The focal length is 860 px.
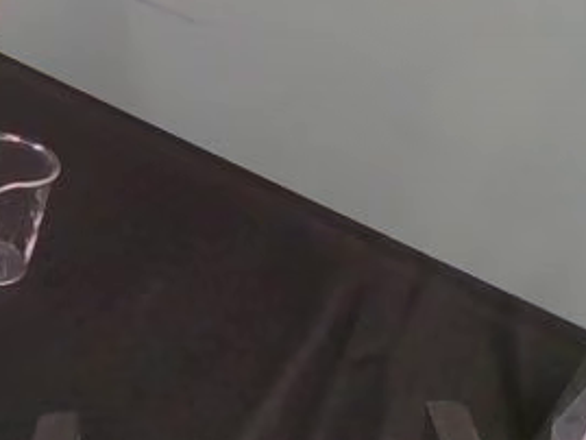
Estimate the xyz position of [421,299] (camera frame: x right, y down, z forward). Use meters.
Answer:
(0.064, 0.039, 0.450)

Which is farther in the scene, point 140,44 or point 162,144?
point 140,44

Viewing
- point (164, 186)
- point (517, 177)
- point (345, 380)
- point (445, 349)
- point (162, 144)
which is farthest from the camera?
point (517, 177)

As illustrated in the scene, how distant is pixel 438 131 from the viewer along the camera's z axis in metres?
0.744

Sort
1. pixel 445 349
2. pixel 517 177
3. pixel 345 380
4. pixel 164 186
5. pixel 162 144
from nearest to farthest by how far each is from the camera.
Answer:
pixel 345 380
pixel 445 349
pixel 164 186
pixel 162 144
pixel 517 177

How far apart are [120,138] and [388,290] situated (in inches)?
6.58

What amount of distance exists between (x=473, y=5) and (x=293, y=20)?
150mm

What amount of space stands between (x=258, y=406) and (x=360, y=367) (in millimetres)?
62

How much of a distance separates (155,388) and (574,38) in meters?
0.497

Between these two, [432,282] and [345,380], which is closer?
[345,380]

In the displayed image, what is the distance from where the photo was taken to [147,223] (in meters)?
0.413

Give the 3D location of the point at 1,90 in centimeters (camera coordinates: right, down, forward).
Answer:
(-16.5, -7.3, 46.7)

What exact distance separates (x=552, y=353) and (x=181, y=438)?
0.221m

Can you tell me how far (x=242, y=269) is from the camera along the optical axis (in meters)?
0.411

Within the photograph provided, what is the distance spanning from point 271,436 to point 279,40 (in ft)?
1.570

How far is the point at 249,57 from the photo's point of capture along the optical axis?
758 mm

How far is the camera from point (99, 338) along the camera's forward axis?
335 mm

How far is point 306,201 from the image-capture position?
49.1 cm

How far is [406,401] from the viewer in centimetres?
37.7

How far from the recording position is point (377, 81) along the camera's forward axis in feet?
2.423

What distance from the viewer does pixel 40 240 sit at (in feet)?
1.213

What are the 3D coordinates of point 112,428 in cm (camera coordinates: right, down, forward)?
(-6.3, 7.2, 30.1)

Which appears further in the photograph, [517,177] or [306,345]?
[517,177]
